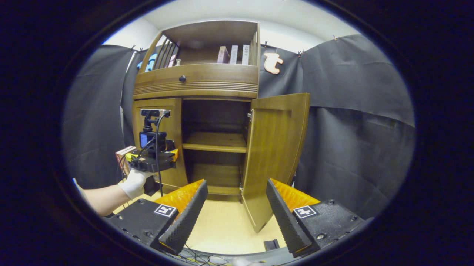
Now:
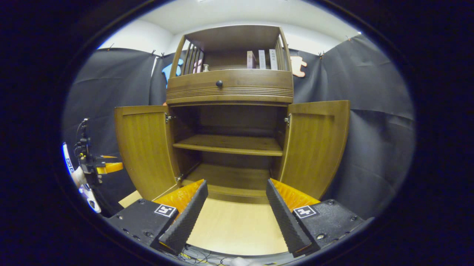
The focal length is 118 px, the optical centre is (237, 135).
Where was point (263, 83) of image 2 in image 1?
[227, 77]
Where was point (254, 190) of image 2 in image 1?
[224, 188]
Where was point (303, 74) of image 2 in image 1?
[277, 70]
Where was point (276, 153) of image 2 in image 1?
[240, 149]
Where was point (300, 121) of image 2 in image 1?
[261, 116]
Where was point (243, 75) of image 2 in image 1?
[207, 70]
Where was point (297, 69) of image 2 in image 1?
[271, 66]
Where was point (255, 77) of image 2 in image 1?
[220, 71]
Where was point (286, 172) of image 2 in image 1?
[249, 169]
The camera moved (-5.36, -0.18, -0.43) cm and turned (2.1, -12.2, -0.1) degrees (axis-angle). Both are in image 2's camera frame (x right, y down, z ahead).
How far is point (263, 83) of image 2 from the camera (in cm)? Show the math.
Same point in image 1: (227, 77)
Lens distortion: too large to triangulate
Depth by eye ≈ 41.1 cm
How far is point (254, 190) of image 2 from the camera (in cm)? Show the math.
Same point in image 1: (224, 188)
Lens distortion: too large to triangulate
Depth by eye ≈ 63.7 cm
